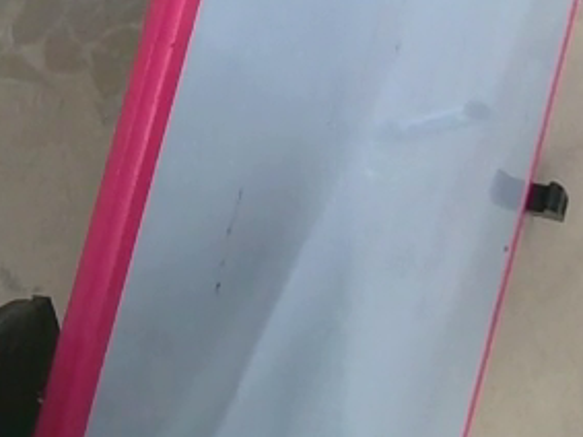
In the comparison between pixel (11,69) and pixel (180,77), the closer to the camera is pixel (180,77).
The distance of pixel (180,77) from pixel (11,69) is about 226 mm.
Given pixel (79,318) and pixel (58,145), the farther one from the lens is pixel (58,145).
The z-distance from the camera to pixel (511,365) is 434 mm.
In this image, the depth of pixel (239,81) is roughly 141 mm.
